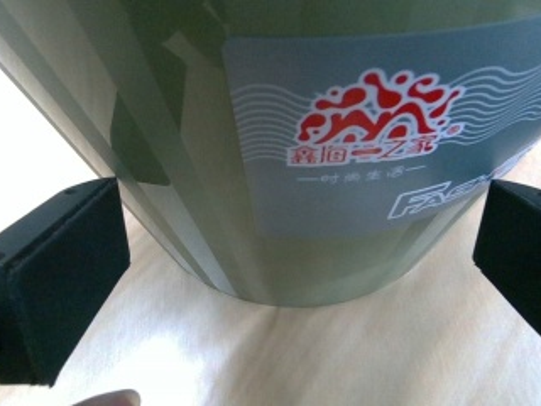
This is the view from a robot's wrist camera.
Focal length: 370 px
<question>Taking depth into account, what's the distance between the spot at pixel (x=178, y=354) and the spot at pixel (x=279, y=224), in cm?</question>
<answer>roughly 8.4 centimeters</answer>
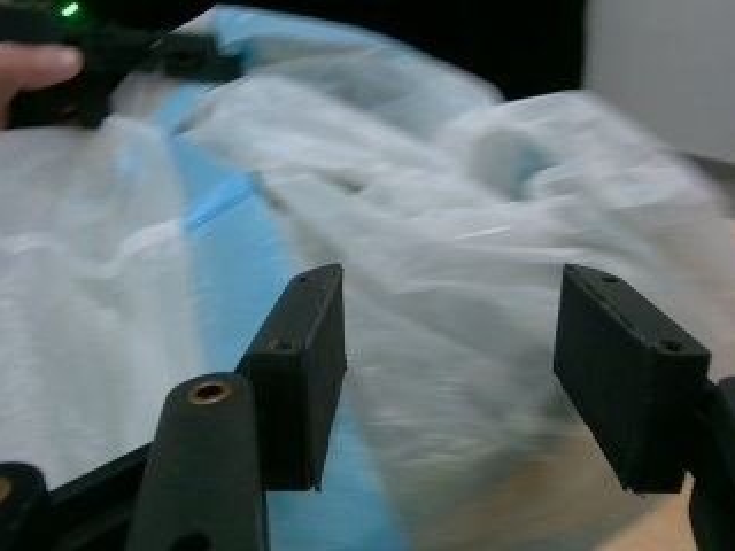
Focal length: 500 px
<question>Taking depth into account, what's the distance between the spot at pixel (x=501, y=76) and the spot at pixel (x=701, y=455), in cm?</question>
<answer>roughly 165.0 centimeters</answer>
